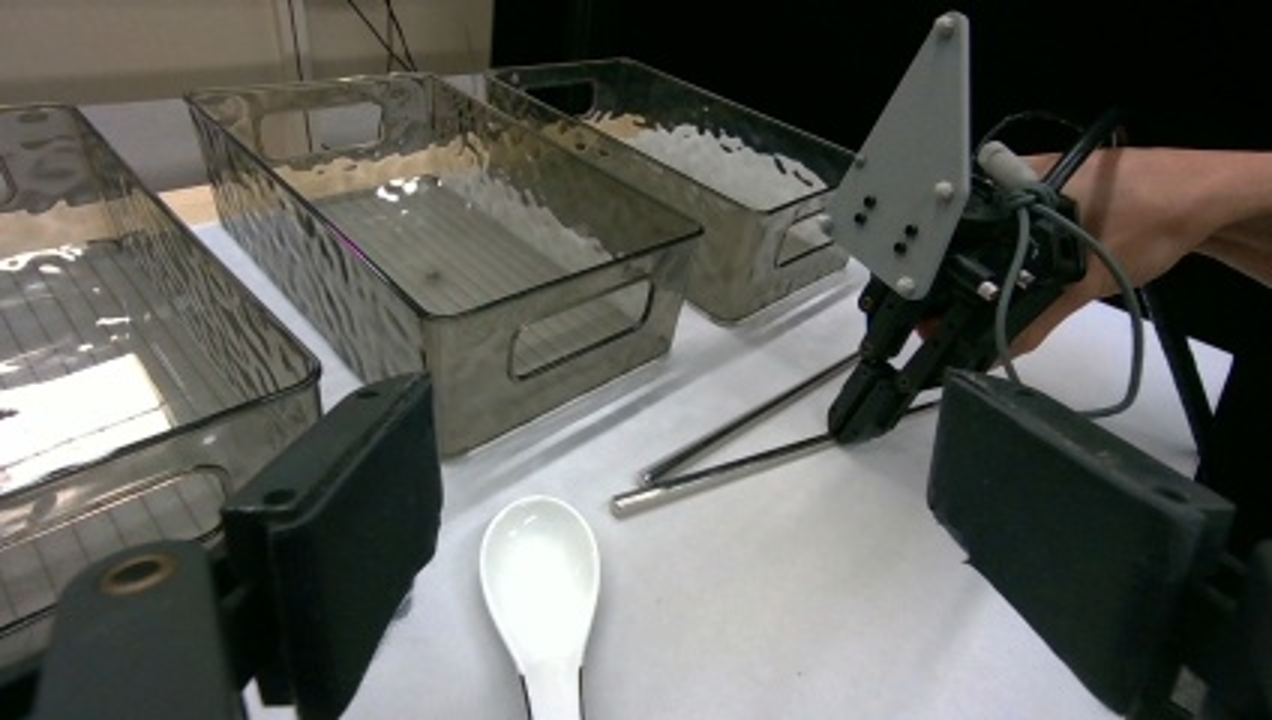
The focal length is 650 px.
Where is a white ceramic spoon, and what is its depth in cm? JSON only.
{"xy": [541, 577], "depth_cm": 23.7}
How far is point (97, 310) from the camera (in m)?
0.31
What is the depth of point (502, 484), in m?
0.27
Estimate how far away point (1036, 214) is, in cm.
24.3
